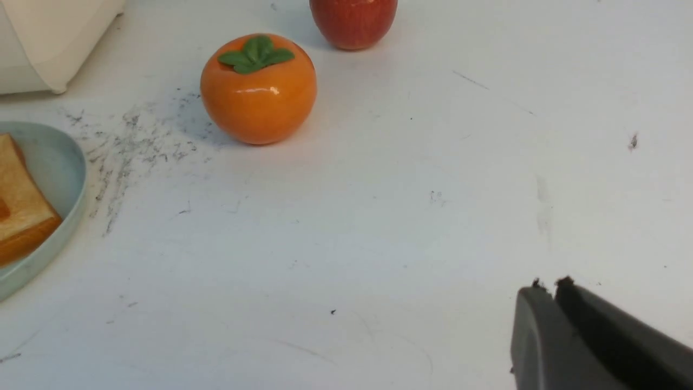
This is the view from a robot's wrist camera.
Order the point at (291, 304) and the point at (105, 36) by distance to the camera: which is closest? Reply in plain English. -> The point at (291, 304) is closer to the camera.
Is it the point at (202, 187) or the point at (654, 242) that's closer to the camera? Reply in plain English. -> The point at (654, 242) is nearer the lens.
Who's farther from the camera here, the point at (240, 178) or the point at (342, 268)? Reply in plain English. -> That would be the point at (240, 178).
